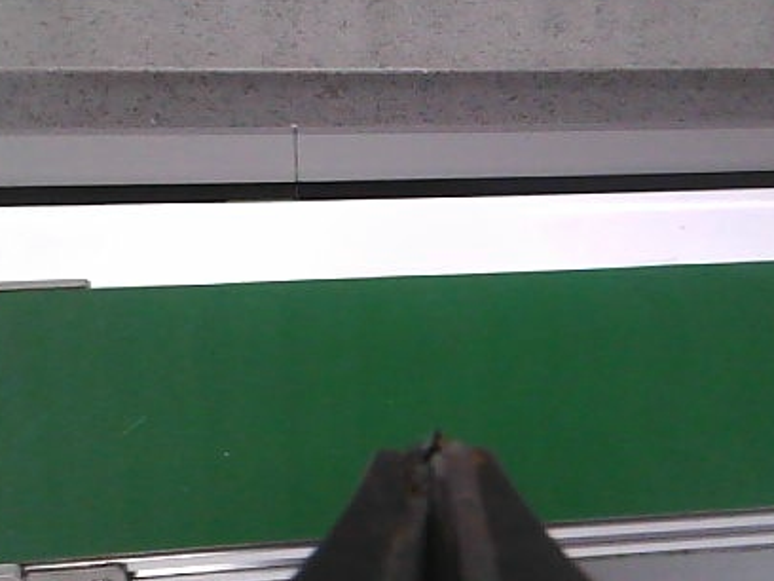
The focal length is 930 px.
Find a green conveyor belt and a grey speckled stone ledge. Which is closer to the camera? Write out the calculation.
Green conveyor belt: pixel (44, 426), depth: about 37.2 cm
Grey speckled stone ledge: pixel (723, 97), depth: about 59.8 cm
Depths: 37.2 < 59.8
Answer: green conveyor belt
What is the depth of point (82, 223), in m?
0.58
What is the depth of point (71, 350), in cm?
40.5
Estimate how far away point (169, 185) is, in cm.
60.8
